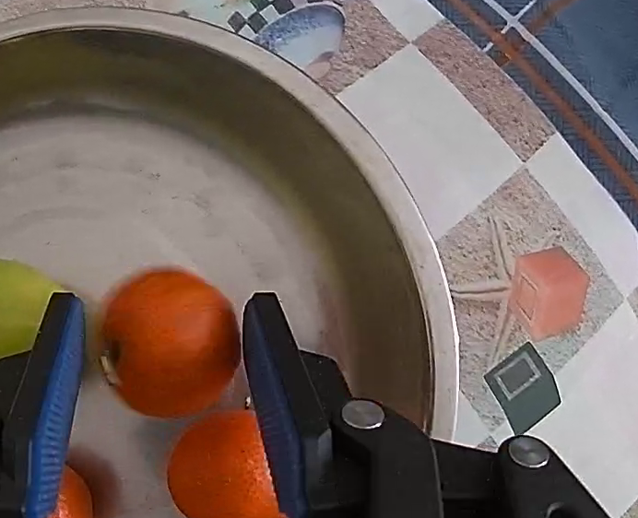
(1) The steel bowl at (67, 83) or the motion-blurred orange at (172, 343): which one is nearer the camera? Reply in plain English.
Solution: The motion-blurred orange, it seems.
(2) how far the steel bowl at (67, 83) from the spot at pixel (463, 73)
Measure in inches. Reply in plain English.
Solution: It comes to 5.8 inches.
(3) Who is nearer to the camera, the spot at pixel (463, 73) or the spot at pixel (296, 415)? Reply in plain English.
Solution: That would be the spot at pixel (296, 415).
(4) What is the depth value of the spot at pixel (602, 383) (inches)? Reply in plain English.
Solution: Maybe 7.0 inches.
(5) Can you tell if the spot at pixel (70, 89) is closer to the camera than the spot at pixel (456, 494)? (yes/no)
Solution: no
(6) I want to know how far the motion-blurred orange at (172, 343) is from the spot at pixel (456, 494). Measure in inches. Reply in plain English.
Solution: Roughly 2.6 inches in a straight line.
